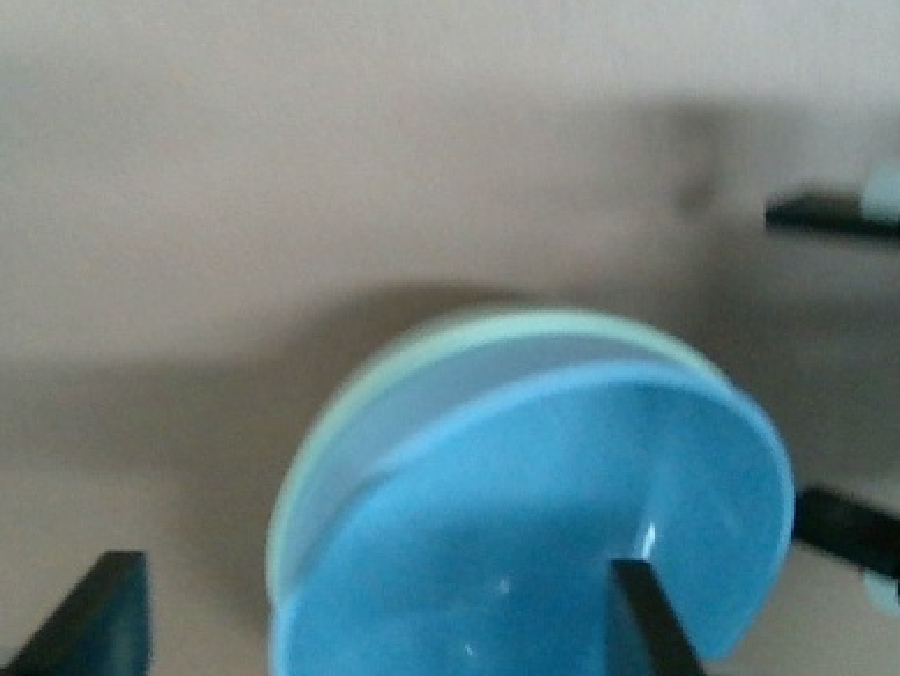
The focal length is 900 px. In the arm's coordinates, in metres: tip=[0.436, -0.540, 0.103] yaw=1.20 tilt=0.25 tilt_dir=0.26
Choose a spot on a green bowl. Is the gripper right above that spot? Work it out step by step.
Green bowl: pixel (378, 397)
Where the gripper would land: (344, 391)
Error right in the image ≈ 0.005 m
Error up in the image ≈ 0.025 m
Image right, in the arm's axes = (cos(yaw), sin(yaw)) = (cos(1.20), sin(1.20)) = (0.362, 0.932)
Image up, in the arm's axes = (-sin(yaw), cos(yaw)) = (-0.932, 0.362)
Move = error right × image right + error up × image up = 0.005 × (0.362, 0.932) + 0.025 × (-0.932, 0.362) = (-0.021, 0.014) m
Target = tip + move = (0.436, -0.540) + (-0.021, 0.014) = (0.415, -0.526) m
Length of the move = √((-0.021)² + 0.014²) = 0.025 m
Lined up (within 0.02 m)? 0.025 ≥ 0.02, so no
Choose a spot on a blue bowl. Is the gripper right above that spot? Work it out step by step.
Blue bowl: pixel (530, 579)
Where the gripper would land: (344, 391)
Error right in the image ≈ 0.049 m
Error up in the image ≈ -0.048 m
Image right, in the arm's axes = (cos(yaw), sin(yaw)) = (cos(1.20), sin(1.20)) = (0.362, 0.932)
Image up, in the arm's axes = (-sin(yaw), cos(yaw)) = (-0.932, 0.362)
Move = error right × image right + error up × image up = 0.049 × (0.362, 0.932) + (-0.048) × (-0.932, 0.362) = (0.062, 0.028) m
Target = tip + move = (0.436, -0.540) + (0.062, 0.028) = (0.498, -0.512) m
Length of the move = √(0.062² + 0.028²) = 0.068 m
Lined up (within 0.02 m)? 0.068 ≥ 0.02, so no
